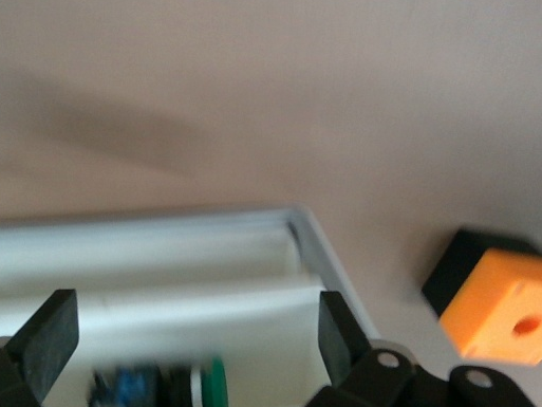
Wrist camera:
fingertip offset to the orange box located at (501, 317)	21.0cm right, 6.3cm down and 12.4cm forward
